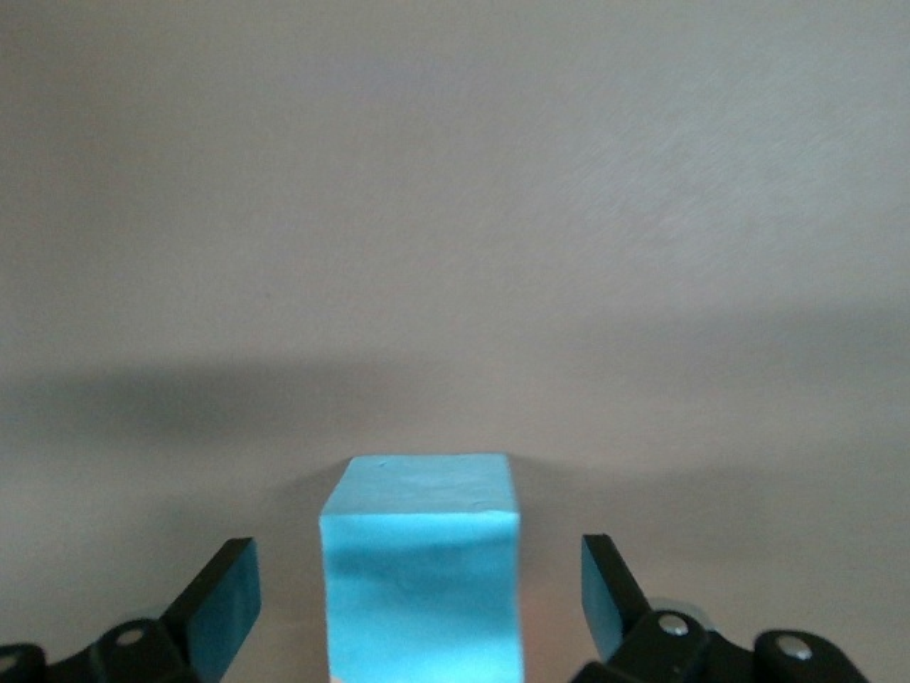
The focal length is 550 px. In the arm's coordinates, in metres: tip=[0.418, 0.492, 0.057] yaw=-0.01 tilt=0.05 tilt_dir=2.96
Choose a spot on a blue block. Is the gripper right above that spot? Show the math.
Blue block: at (415, 568)
Going straight down, the gripper lands at: (421, 544)
Offset right in the image ≈ -0.001 m
Offset up in the image ≈ -0.007 m
Image right, in the arm's axes = (cos(yaw), sin(yaw)) = (cos(-0.01), sin(-0.01)) = (1.000, -0.010)
Image up, in the arm's axes = (-sin(yaw), cos(yaw)) = (0.010, 1.000)
Move = offset right * image right + offset up * image up = -0.001 * (1.000, -0.010) + (-0.007) * (0.010, 1.000) = (-0.001, -0.007) m
Target = tip + move = (0.418, 0.492) + (-0.001, -0.007) = (0.417, 0.485) m
Length of the move = sqrt((-0.001)^2 + (-0.007)^2) = 0.007 m
Lined up (within 0.02 m)? 0.007 < 0.02, so yes
